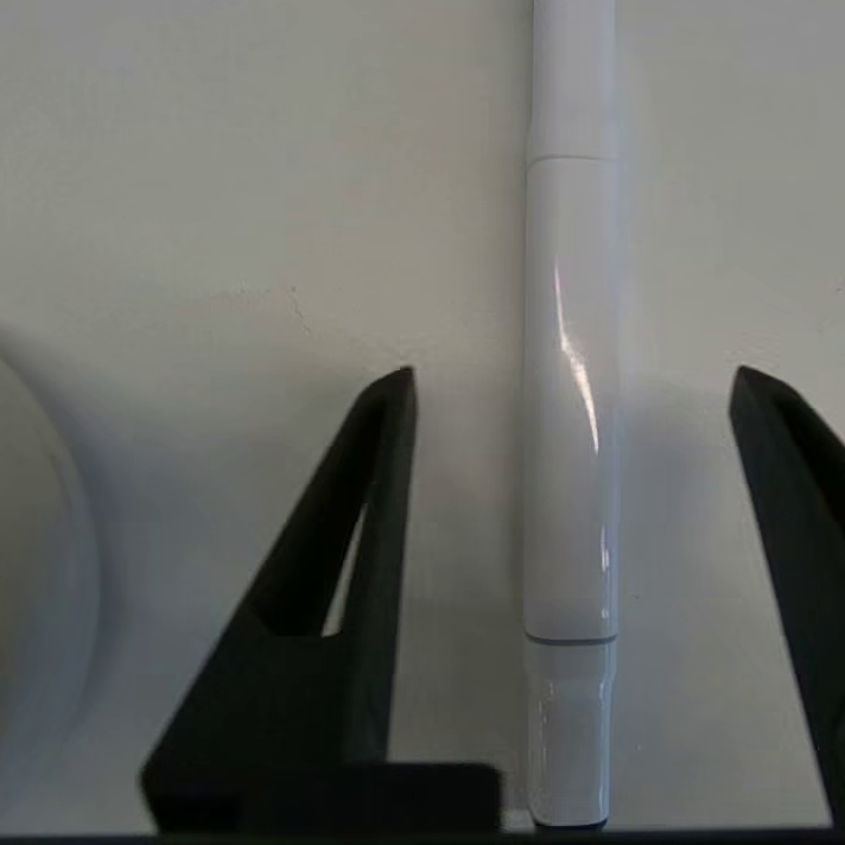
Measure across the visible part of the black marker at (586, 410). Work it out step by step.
True size ≈ 1.8 cm
Edge pixels: (524, 410), (621, 410)
Size in pixels = 621 − 524 = 97 px
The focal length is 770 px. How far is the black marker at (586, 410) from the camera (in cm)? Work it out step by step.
Depth = focal length × true size / size in pixels = 770 × 1.8 / 97 = 14.3 cm
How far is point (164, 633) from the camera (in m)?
0.137
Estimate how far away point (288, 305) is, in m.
0.141
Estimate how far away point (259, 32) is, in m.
0.141
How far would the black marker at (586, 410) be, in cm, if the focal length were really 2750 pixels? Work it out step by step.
Depth = focal length × true size / size in pixels = 2750 × 1.8 / 97 = 51.0 cm
